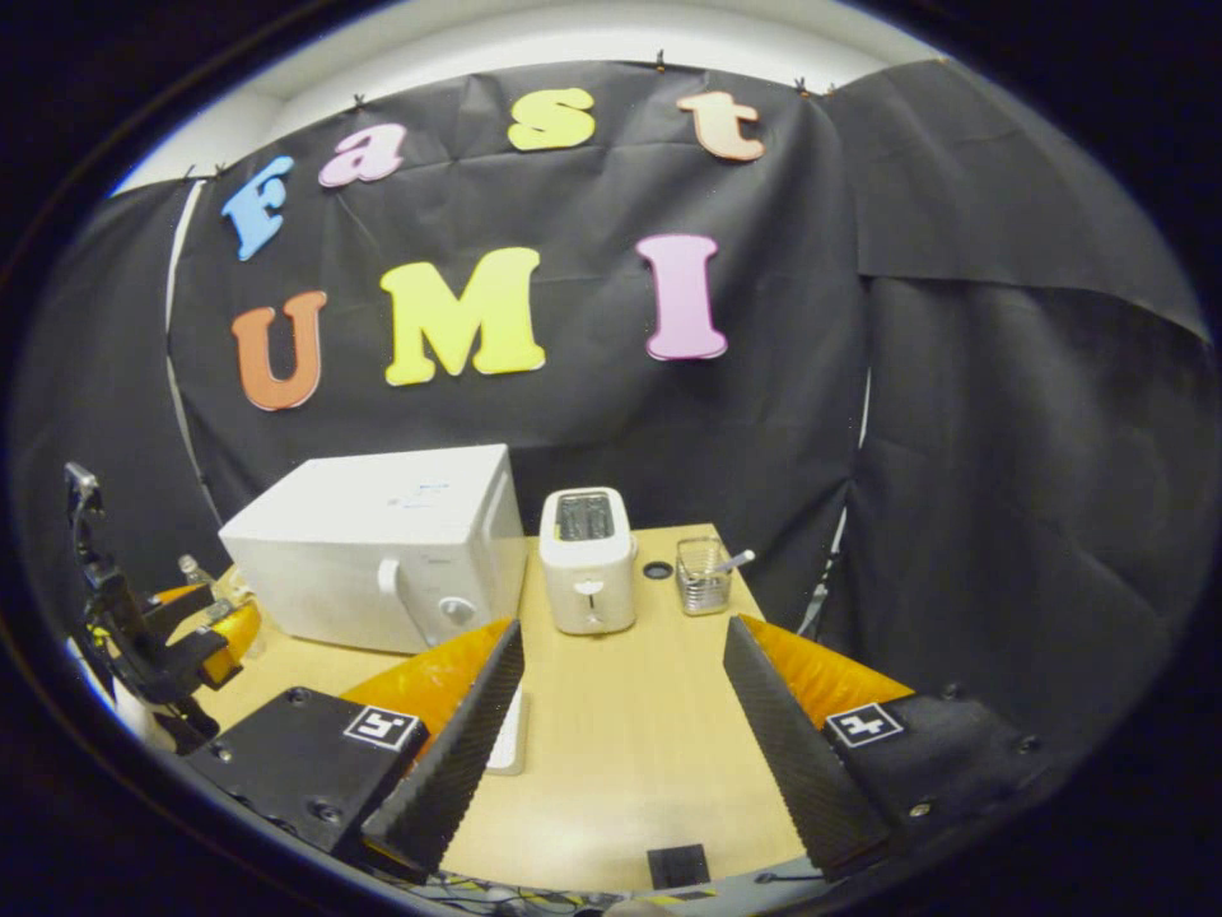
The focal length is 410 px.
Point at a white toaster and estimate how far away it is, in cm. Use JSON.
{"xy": [586, 561], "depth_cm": 52.9}
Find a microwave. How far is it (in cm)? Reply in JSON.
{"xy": [374, 548], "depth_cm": 41.3}
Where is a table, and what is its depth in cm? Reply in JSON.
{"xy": [628, 687], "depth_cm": 47.6}
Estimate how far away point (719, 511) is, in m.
0.965
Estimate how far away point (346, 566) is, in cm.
42.3
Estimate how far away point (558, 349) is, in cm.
81.7
